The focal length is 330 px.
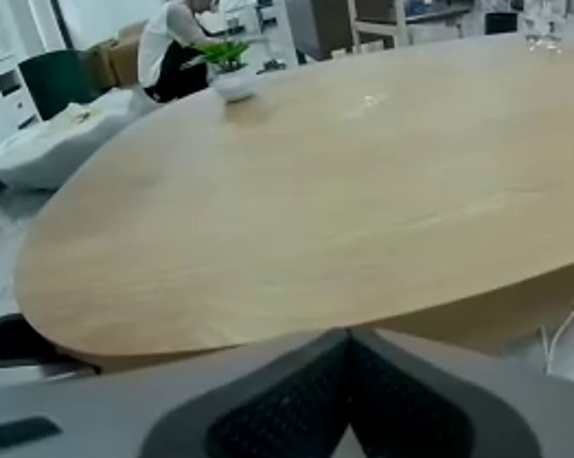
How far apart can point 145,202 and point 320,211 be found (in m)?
0.163

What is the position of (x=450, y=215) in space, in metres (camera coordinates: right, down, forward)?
(0.096, -0.006, 0.183)

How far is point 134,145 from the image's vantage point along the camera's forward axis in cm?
41.2

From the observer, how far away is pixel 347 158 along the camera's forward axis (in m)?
0.261

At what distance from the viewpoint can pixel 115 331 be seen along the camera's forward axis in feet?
0.611

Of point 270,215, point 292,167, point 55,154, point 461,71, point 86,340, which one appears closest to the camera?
point 86,340

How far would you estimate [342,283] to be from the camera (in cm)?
17.0

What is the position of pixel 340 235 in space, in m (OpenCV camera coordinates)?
(0.032, 0.004, 0.197)

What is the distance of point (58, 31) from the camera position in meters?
3.505

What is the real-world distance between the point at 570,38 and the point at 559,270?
1.900ft

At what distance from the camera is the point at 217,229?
0.768 ft

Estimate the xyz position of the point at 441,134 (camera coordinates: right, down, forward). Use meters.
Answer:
(0.131, -0.079, 0.254)

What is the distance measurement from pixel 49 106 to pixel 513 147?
350.8 centimetres

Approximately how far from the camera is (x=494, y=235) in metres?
0.161

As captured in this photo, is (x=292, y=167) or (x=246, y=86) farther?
(x=246, y=86)

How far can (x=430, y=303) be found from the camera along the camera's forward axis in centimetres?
14.6

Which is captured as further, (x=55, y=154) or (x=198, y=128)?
(x=55, y=154)

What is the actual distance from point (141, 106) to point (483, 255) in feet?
6.925

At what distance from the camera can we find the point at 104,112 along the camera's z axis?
1664mm

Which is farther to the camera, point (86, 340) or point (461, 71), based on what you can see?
point (461, 71)

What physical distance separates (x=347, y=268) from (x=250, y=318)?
5.6 centimetres

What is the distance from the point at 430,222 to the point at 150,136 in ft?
1.244

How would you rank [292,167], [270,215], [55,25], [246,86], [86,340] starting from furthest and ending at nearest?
1. [55,25]
2. [246,86]
3. [292,167]
4. [270,215]
5. [86,340]
